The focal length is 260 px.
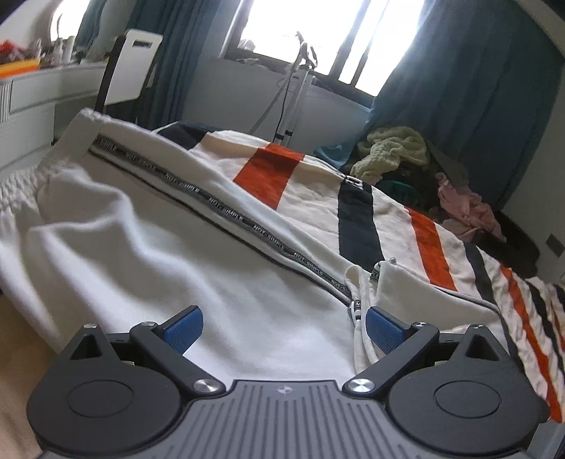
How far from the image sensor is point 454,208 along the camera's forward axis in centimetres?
125.3

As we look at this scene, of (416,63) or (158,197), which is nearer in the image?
(158,197)

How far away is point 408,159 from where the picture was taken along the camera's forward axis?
133.2 centimetres

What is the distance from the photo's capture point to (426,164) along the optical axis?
4.485 ft

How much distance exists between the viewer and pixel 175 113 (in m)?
1.577

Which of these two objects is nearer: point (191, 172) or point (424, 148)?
point (191, 172)

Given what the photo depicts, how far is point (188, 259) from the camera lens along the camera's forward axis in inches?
9.33

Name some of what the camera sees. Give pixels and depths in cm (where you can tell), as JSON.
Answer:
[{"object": "striped blanket", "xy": [268, 177], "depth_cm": 51.9}, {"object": "thin stand", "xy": [297, 88], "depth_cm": 147.3}, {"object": "white chair", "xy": [131, 71], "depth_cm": 92.8}, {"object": "black lettered side tape", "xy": [247, 226], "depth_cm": 29.2}, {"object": "drawstring", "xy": [357, 311], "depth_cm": 28.3}, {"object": "cluttered dresser", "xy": [42, 88]}]

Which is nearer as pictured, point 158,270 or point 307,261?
point 158,270

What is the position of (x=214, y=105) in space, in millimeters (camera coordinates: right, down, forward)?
(-468, -968, 1596)

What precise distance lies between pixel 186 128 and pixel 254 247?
0.409 meters

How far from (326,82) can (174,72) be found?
1.026 m

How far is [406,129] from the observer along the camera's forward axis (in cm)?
141.4

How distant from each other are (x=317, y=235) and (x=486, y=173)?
1.927m

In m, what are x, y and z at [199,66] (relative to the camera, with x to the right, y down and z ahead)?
(-0.571, -1.242, 1.461)

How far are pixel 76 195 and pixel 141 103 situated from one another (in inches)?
67.46

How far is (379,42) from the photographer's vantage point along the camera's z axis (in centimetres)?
136.5

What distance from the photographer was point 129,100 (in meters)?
1.065
